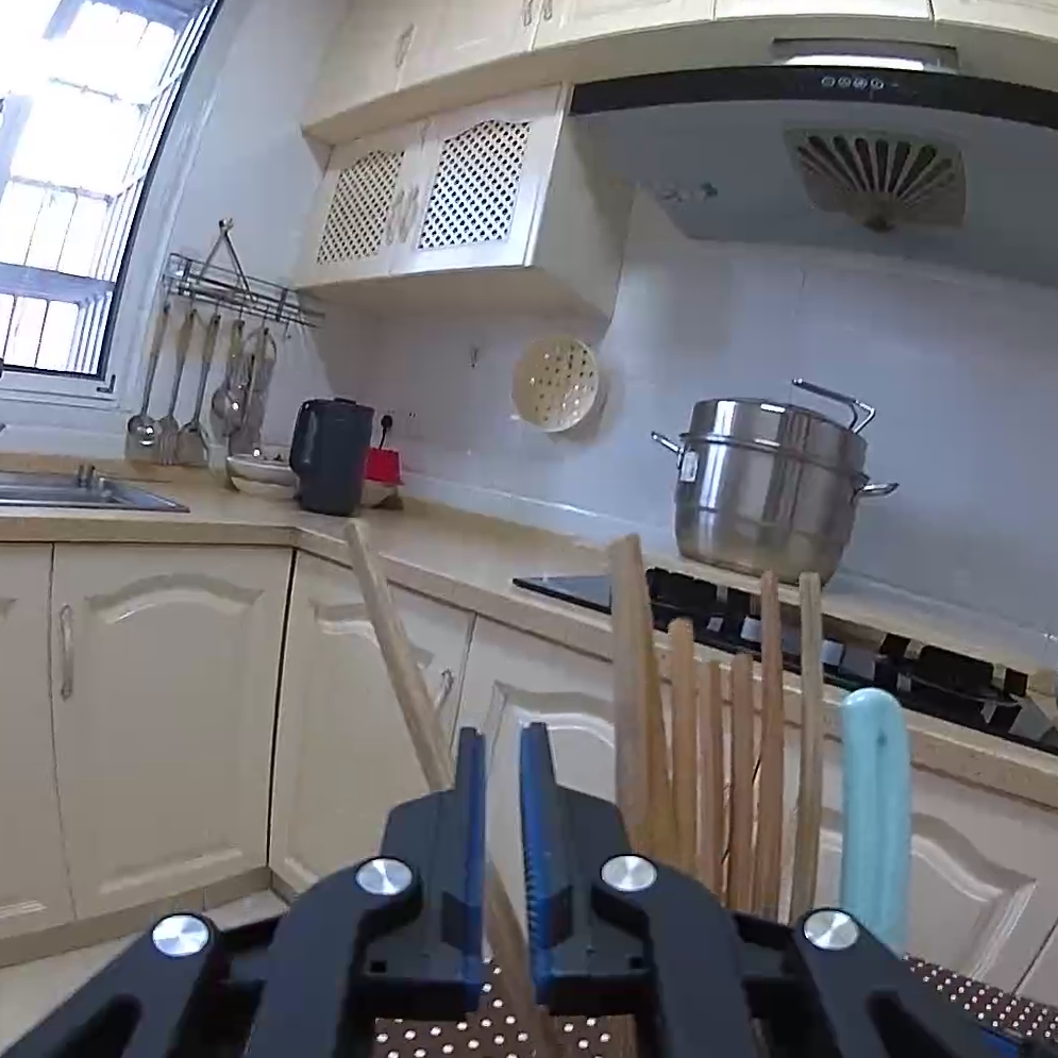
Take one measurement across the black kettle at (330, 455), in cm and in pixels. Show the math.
Actual span ≈ 15.7 cm
Edges: (290, 449), (365, 461)
Span in the image = √((365 - 290)² + (461 - 449)²) = 76 px
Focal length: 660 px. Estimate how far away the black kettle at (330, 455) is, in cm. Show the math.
Distance = focal length · actual span / span in the image = 660 · 15.7 / 76 = 136.3 cm
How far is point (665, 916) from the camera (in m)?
0.071
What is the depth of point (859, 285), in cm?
102.6
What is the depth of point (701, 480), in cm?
88.4
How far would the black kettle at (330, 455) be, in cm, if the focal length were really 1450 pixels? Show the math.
Distance = focal length · actual span / span in the image = 1450 · 15.7 / 76 = 299.5 cm
